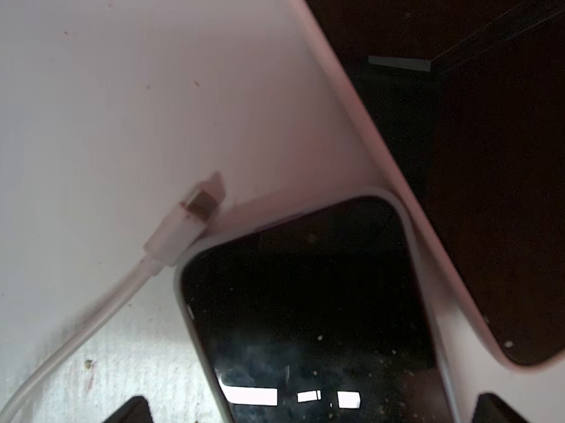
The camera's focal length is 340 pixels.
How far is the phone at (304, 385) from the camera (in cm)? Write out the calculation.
Physical span ≈ 7.9 cm
Edge pixels: (220, 408), (441, 350)
Span in the image = √((441 - 220)² + (408 - 350)²) = 228 px
Distance = focal length · physical span / span in the image = 340 · 7.9 / 228 = 11.8 cm
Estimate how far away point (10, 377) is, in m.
0.117
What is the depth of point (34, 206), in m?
0.109
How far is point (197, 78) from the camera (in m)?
0.106
